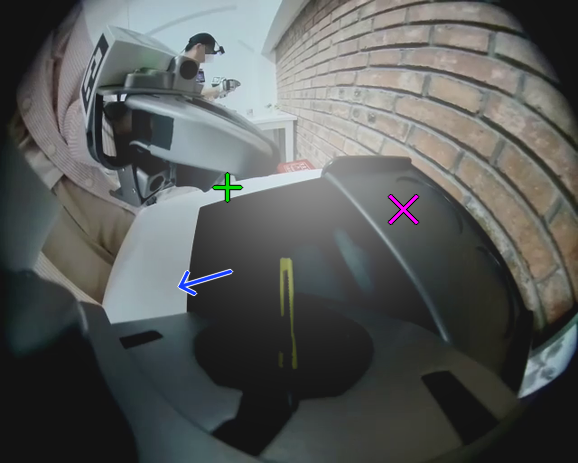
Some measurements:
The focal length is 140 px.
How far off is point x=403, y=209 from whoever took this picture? Approximately 3.6 in
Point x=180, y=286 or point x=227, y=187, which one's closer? Point x=180, y=286
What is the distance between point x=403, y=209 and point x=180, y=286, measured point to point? Approximately 9.2 in
